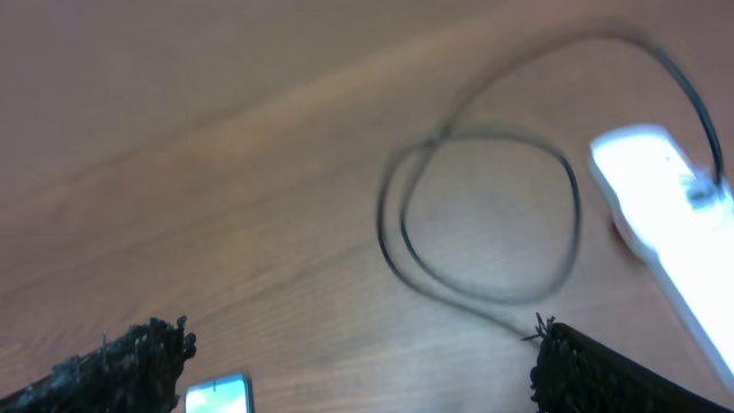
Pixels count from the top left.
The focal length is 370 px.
the socket located at (663, 216) lateral side: right
axial distance tip to the socket located at (663, 216): 6.9 in
